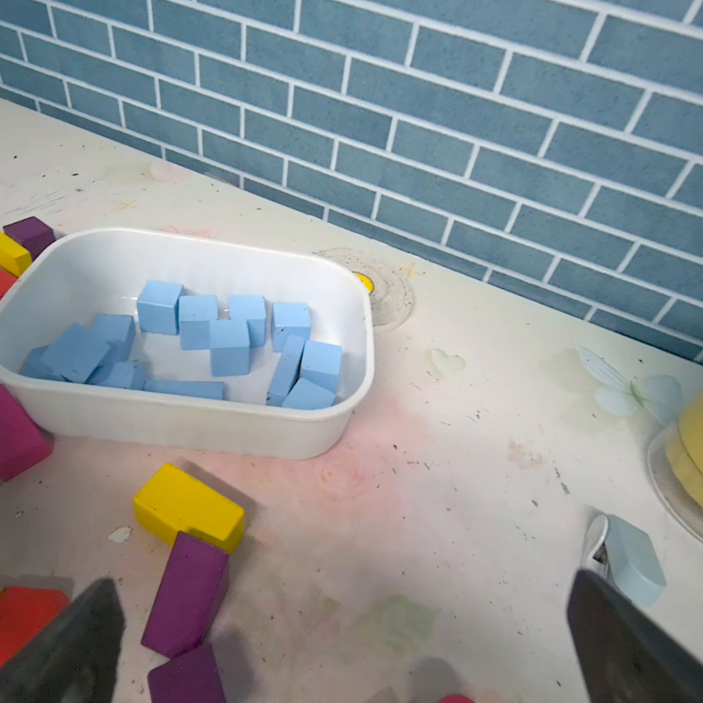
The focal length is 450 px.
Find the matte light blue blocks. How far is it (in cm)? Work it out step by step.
Position in the image: (199, 332)
Edges: (197, 296), (197, 349)
Apparent size = 349 - 296 = 53 px
Real size ~ 4.2 cm
Distance from the camera = focal length * real size / apparent size = 450 * 4.2 / 53 = 35.7 cm
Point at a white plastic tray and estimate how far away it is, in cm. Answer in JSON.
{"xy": [171, 433], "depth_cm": 30.0}
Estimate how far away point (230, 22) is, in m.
0.52
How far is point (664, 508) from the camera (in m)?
0.36
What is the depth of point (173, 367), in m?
0.36
